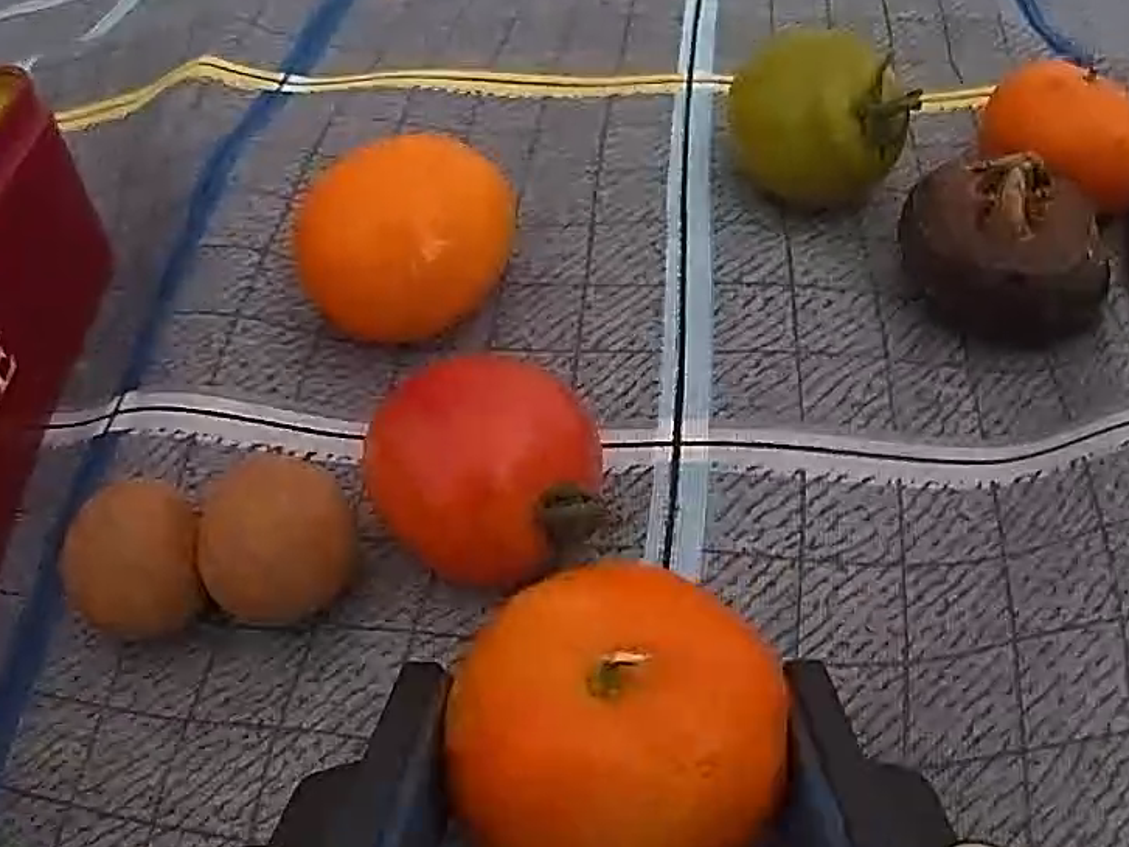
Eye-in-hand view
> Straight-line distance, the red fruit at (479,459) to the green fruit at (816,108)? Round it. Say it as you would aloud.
Ten centimetres
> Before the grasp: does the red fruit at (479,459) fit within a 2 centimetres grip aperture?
No
